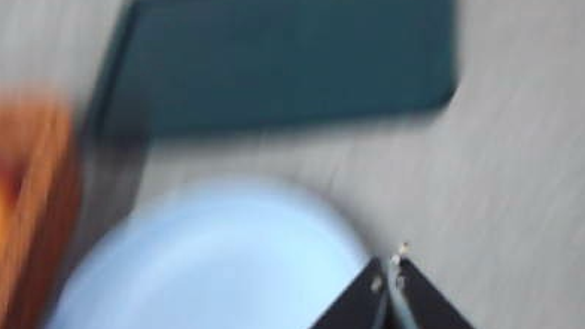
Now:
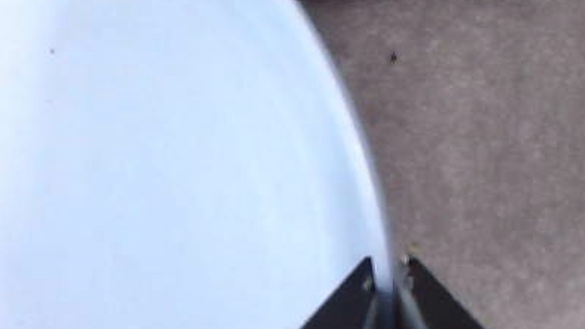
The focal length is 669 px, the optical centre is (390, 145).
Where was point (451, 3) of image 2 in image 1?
[373, 133]
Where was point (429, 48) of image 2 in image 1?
[358, 165]
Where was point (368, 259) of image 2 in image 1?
on the gripper
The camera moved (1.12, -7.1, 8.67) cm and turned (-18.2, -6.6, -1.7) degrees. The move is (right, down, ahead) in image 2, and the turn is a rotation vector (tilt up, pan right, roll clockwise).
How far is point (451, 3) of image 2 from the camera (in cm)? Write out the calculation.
In image 1: (373, 133)
Lens distortion: small
With the camera's turn undone = (373, 133) rotated by (18.2, 6.6, 1.7) degrees = (456, -88)
Shift in y = -88 - 3 = -91 px
Pixels from centre = -88 - 145 = -233 px
Depth = (focal length * move down - pixels from centre * move ahead) / shift = (669 * (-7.1) - (-233) * 8.67) / (-91) = (-4749.9 - (-2020.11)) / (-91) = -2729.79 / (-91) = 30.0 cm
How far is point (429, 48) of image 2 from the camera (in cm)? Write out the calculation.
In image 1: (358, 165)
Lens distortion: small
With the camera's turn undone = (358, 165) rotated by (18.2, 6.6, 1.7) degrees = (439, -53)
Shift in y = -53 - 48 = -101 px
Pixels from centre = -53 - 145 = -198 px
Depth = (focal length * move down - pixels from centre * move ahead) / shift = (669 * (-7.1) - (-198) * 8.67) / (-101) = (-4749.9 - (-1716.66)) / (-101) = -3033.24 / (-101) = 30.0 cm
